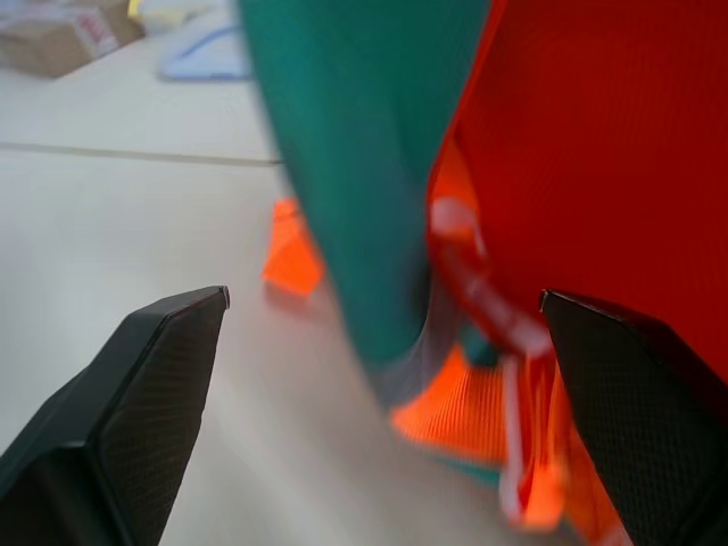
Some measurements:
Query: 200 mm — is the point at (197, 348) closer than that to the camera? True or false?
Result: true
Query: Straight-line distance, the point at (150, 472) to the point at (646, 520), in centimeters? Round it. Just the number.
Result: 7
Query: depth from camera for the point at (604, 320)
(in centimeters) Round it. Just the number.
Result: 8
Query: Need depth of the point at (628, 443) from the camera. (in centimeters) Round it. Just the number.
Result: 7
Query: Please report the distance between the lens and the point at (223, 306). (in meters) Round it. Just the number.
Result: 0.10
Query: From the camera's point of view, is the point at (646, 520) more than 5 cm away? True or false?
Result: true
